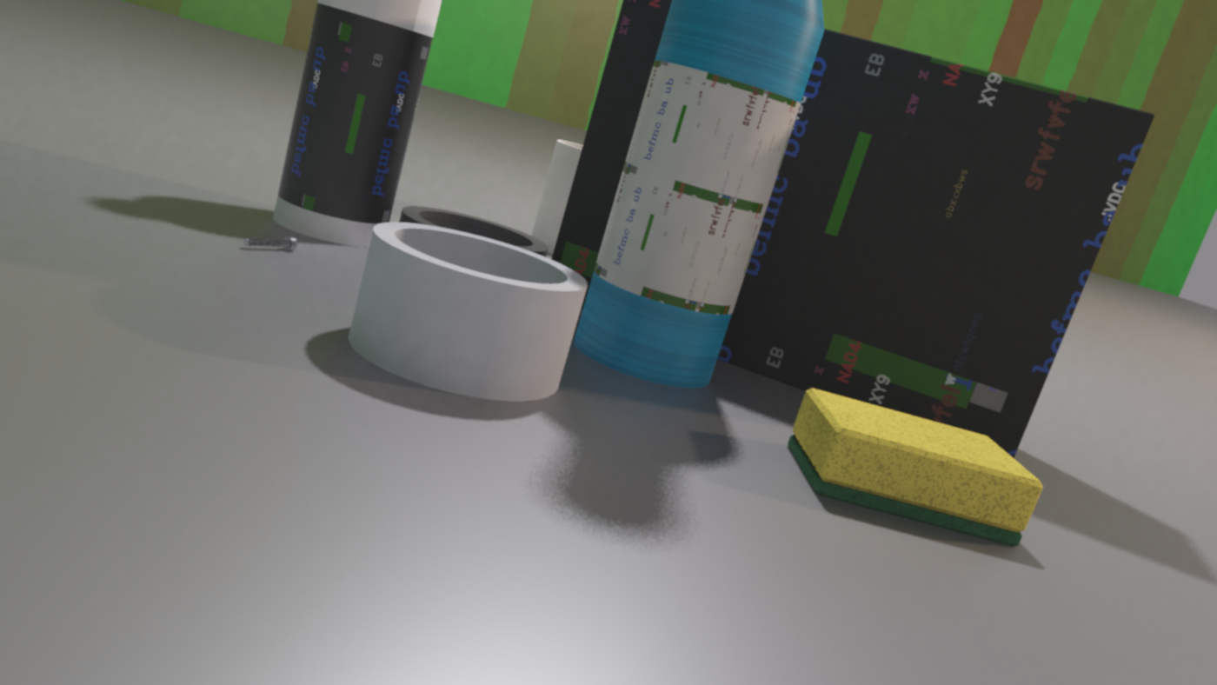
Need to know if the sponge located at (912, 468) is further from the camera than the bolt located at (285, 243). no
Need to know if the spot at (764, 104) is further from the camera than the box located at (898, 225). no
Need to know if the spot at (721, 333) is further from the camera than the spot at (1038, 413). no
